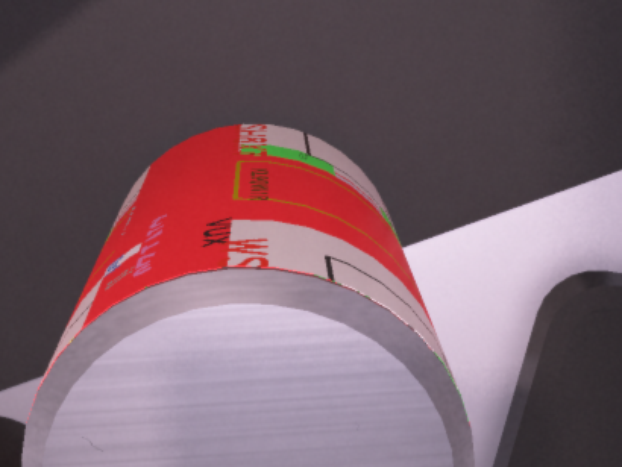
The point at (364, 112) appears at a camera distance of 0.248 meters.
Between the can seen at (249, 399) and the point at (495, 26), the distance is 0.132 meters.
The point at (619, 320) has a depth from the camera of 0.269 meters.
